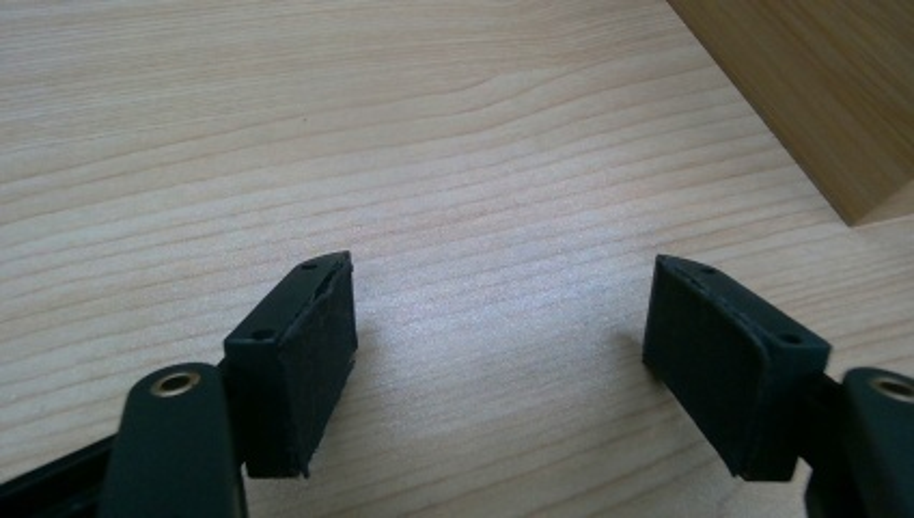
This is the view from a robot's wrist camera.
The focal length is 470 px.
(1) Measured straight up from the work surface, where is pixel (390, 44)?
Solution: Approximately 0.0 in
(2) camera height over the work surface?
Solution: Approximately 4.1 in
